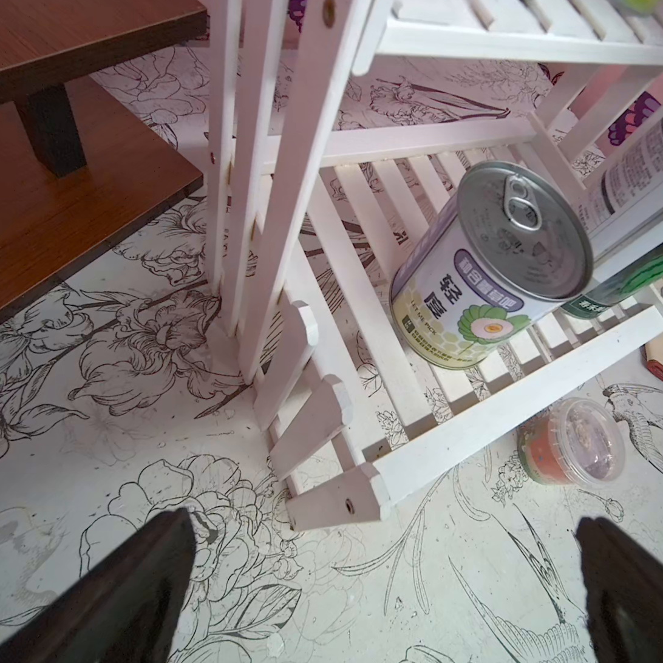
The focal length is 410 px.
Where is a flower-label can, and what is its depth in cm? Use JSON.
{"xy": [499, 260], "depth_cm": 17.6}
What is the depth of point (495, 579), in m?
0.33
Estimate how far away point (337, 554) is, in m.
0.29
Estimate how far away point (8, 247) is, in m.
0.29
